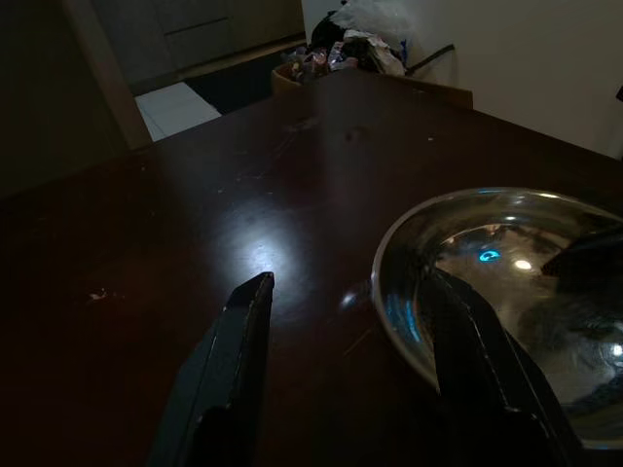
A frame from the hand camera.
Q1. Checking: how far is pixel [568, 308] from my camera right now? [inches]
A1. 9.4

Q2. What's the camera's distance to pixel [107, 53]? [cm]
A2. 84.3

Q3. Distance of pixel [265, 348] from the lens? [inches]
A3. 3.7

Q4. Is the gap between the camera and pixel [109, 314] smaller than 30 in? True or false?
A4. True.

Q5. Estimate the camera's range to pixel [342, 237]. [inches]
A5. 14.3

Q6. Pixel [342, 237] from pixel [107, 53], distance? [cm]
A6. 77.2

